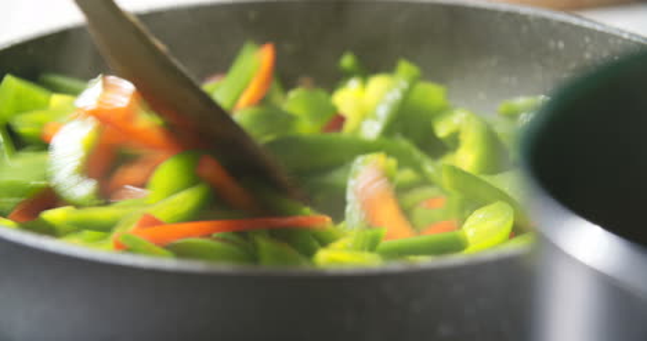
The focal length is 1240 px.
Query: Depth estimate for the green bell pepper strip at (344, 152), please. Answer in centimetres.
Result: 51.5 centimetres.
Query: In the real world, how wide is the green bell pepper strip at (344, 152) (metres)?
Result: 0.013 metres.
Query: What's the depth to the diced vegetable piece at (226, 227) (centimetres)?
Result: 43.3 centimetres.
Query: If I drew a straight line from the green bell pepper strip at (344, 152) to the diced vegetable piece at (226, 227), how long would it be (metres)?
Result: 0.097 metres.
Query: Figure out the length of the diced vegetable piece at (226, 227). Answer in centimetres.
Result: 6.8 centimetres.
